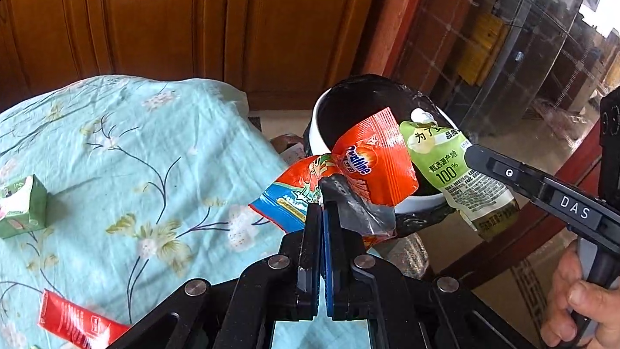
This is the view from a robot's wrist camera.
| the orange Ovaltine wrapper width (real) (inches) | 1.3 |
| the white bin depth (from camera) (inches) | 12.2 |
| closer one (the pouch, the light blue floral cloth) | pouch |
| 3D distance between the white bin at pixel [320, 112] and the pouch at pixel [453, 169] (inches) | 6.8 |
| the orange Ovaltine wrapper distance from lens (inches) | 5.2 |
